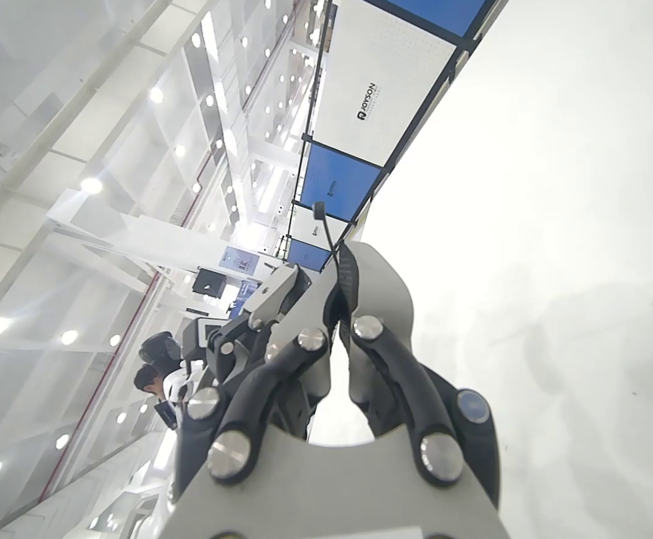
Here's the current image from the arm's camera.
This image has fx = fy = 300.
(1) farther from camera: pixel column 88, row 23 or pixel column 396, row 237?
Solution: Pixel column 88, row 23 is the more distant one.
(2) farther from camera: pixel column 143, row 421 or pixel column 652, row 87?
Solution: Pixel column 143, row 421 is the more distant one.
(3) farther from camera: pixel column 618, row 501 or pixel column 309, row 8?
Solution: Pixel column 309, row 8 is the more distant one.
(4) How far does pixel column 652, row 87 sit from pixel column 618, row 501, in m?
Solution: The distance is about 0.18 m.
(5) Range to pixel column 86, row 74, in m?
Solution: Approximately 5.58 m.
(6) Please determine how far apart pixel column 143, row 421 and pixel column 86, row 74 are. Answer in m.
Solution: About 7.89 m, straight-line.
